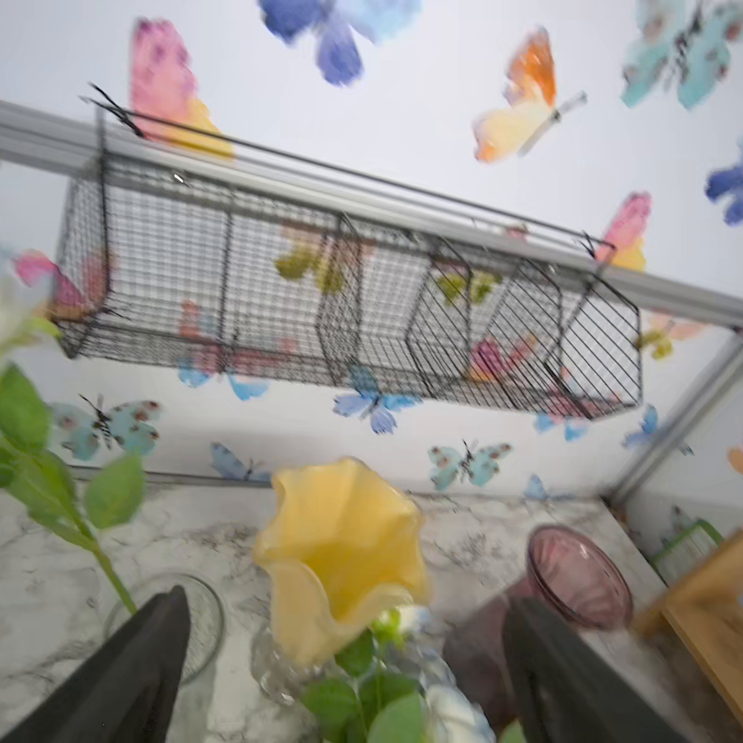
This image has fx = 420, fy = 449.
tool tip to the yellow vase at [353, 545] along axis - 8.3 inches
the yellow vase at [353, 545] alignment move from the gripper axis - 0.3 inches to the right, 8.3 inches down
